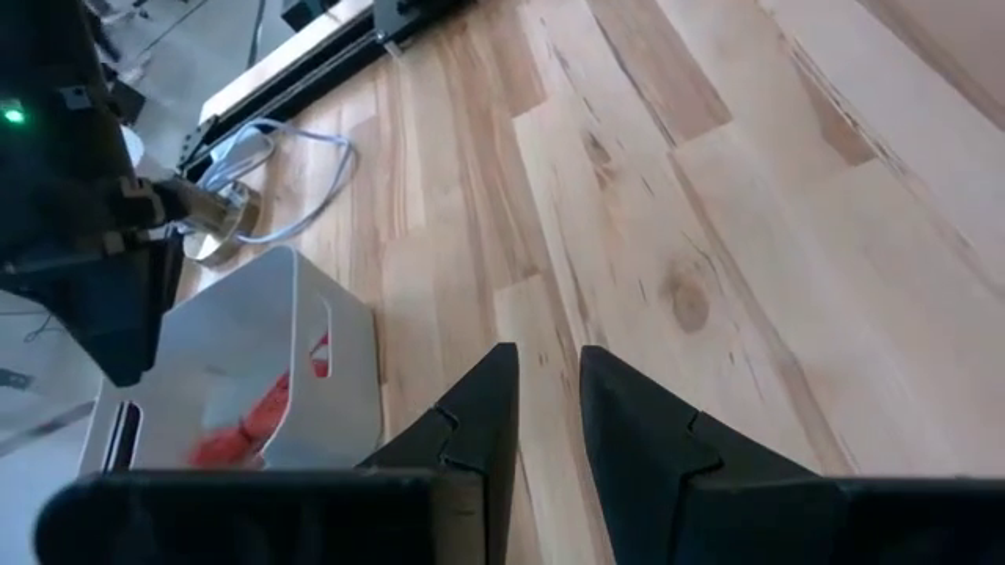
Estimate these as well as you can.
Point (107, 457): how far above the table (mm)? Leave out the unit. 67
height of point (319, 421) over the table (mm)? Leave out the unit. 57
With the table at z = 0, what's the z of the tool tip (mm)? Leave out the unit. 158
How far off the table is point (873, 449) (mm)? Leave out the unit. 0
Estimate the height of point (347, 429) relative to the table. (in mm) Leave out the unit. 33
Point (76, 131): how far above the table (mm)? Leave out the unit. 200
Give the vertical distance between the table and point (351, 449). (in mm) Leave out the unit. 22
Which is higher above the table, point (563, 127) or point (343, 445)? point (343, 445)
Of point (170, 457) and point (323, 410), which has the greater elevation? point (323, 410)
